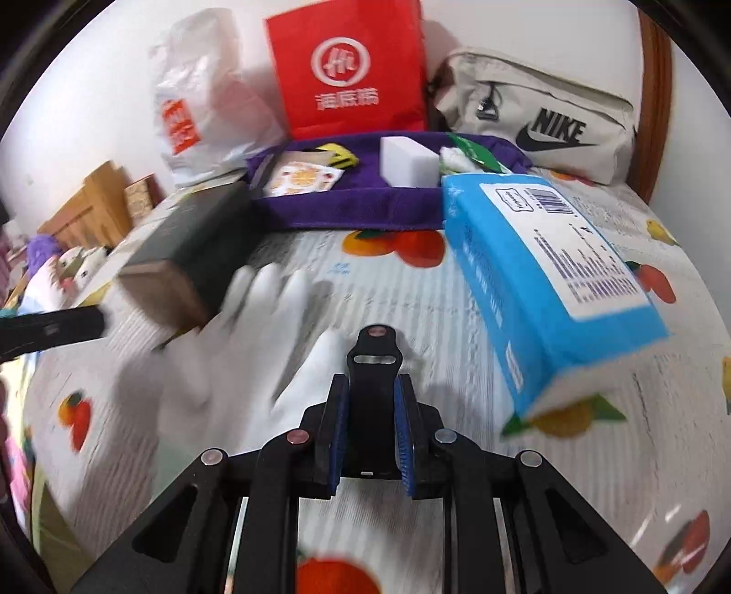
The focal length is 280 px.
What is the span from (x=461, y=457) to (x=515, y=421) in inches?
2.91

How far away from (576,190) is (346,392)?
15.47 inches

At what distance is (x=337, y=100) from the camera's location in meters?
0.341

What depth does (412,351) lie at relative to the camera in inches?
6.21

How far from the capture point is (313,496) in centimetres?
6.5

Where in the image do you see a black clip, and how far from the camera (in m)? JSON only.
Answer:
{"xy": [375, 365], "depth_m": 0.136}

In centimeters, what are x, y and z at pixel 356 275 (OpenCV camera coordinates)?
(-1.1, -2.5, 20.4)

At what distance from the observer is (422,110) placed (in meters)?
0.339

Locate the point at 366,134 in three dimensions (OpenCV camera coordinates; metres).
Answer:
(-0.008, -0.252, 0.347)

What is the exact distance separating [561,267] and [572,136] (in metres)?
0.350

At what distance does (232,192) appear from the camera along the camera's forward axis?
0.654ft

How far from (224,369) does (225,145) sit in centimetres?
39.8

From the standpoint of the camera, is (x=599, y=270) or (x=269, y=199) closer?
(x=599, y=270)

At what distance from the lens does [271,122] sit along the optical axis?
0.384 m

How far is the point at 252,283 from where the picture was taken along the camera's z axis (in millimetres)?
191

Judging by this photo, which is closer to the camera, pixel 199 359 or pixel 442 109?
pixel 199 359

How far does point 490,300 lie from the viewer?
143mm

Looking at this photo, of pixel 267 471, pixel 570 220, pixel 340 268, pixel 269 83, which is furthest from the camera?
pixel 269 83
